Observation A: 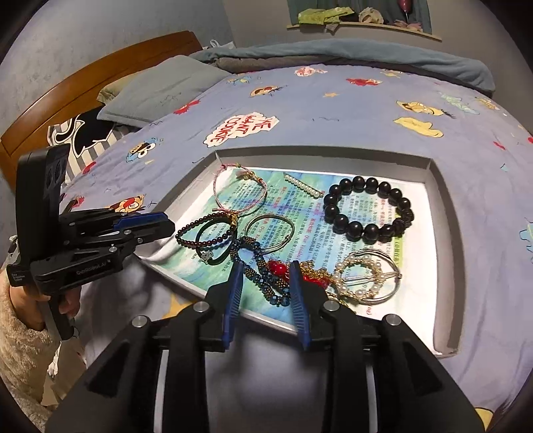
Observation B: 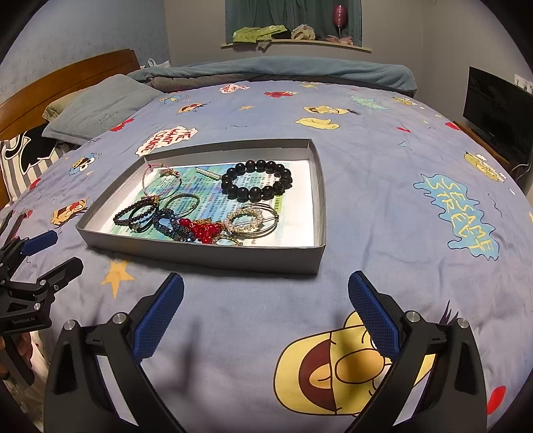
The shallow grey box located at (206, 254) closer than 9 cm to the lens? No
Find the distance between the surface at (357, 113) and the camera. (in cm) 47.6 cm
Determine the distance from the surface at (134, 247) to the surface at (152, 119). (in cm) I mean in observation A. 73.1 cm
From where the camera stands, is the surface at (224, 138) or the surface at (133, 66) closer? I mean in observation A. The surface at (224, 138)
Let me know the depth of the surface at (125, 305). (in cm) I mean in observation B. 15.5 cm
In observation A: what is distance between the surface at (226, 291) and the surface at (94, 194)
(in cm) 55.1 cm
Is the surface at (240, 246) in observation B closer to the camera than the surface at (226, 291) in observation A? No
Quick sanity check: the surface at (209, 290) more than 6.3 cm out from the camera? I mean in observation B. Yes
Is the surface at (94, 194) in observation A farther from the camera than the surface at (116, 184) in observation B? Yes
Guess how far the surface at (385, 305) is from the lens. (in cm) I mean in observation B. 7.1 cm
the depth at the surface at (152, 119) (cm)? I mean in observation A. 65.2 cm
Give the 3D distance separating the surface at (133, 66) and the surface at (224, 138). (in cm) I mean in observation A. 120.8 cm
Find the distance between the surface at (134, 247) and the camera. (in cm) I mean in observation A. 14.8 cm
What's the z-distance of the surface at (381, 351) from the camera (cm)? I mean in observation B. 6.1 cm
